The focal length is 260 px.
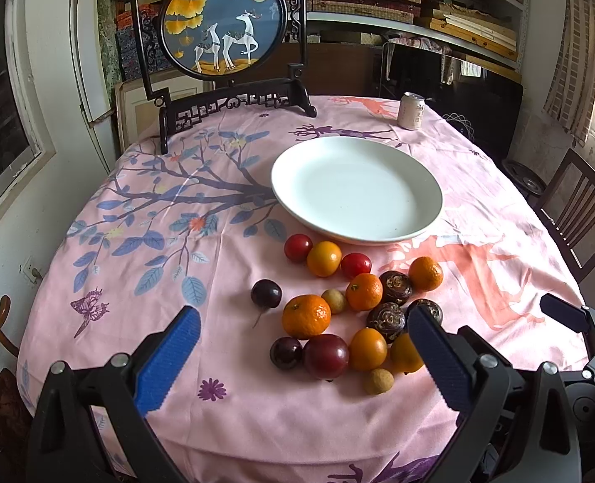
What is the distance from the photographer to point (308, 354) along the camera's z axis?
0.191m

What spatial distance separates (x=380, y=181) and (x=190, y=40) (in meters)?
0.502

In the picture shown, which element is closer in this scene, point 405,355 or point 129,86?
point 405,355

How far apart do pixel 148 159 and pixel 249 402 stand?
51.6 centimetres

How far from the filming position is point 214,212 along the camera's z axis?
0.349m

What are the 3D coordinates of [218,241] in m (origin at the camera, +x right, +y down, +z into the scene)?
(-0.099, 0.000, 0.312)

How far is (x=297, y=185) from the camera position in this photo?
374 mm

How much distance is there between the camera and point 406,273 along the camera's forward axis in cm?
28.3

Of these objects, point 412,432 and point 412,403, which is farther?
point 412,403

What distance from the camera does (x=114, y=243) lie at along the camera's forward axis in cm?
31.0

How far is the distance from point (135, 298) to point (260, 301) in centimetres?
15.4

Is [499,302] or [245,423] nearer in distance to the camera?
[245,423]

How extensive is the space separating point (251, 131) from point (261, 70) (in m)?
0.826

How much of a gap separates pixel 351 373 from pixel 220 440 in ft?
0.426

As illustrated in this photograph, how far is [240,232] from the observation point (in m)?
0.321

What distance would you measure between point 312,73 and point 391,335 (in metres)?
1.259

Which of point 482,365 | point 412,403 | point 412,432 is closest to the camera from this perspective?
point 482,365

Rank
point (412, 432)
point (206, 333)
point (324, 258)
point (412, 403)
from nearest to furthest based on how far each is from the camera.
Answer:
point (412, 432), point (412, 403), point (206, 333), point (324, 258)

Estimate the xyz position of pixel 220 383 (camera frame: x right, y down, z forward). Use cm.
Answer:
(-6.9, 12.8, 19.6)

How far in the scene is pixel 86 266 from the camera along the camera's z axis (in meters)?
0.279

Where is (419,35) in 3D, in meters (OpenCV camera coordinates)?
(0.667, -1.132, 0.943)

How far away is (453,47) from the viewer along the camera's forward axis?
38.01 inches

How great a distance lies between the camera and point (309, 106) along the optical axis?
0.590 m
